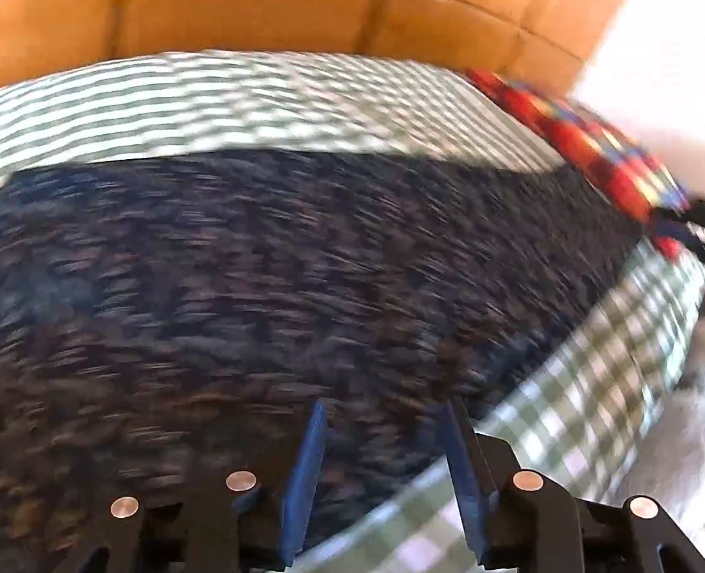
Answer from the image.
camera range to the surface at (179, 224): 200 mm.
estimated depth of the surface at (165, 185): 216 mm.
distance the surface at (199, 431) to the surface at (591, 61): 1271 mm.
